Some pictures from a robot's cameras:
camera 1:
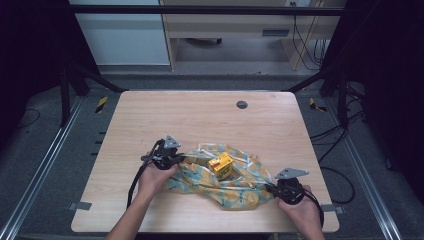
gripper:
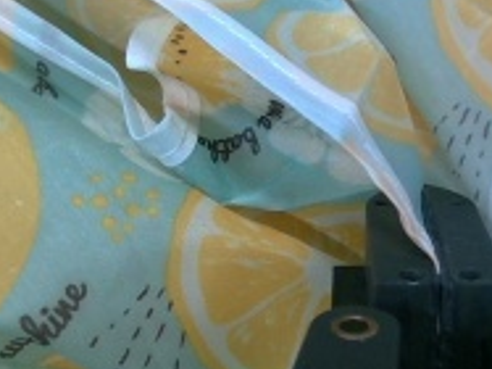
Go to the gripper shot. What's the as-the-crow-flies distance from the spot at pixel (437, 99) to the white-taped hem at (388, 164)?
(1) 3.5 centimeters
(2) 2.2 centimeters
(2)
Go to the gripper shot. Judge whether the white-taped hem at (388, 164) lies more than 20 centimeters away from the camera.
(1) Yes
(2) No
(2)
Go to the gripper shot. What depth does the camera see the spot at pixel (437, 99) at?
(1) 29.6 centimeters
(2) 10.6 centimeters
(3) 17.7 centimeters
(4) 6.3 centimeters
(2)
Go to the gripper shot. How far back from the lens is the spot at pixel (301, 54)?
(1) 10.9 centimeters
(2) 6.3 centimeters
(1)
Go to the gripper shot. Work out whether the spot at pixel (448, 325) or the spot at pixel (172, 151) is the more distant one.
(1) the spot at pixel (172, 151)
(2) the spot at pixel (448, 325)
(1)
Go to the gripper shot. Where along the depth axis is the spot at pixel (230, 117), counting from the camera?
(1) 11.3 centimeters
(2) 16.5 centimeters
(1)
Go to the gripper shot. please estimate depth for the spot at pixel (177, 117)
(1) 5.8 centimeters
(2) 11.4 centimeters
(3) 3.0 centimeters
(2)
